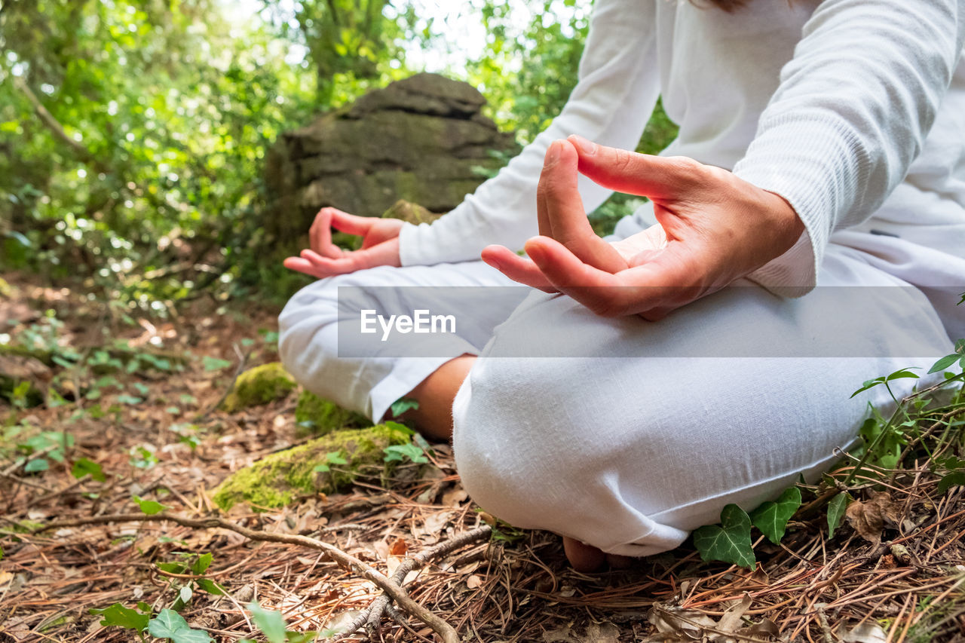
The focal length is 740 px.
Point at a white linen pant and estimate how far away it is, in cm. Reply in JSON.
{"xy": [626, 394], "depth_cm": 50.2}
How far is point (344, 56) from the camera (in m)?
2.724
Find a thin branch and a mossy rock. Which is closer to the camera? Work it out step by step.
Thin branch: at (403, 571), depth ≈ 60.1 cm
Mossy rock: at (303, 464), depth ≈ 88.8 cm
Compare the depths: 60.1 < 88.8
Closer to the camera: thin branch
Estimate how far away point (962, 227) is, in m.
0.681
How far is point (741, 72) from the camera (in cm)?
74.4
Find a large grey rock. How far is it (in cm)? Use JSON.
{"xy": [384, 154], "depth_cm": 217.1}
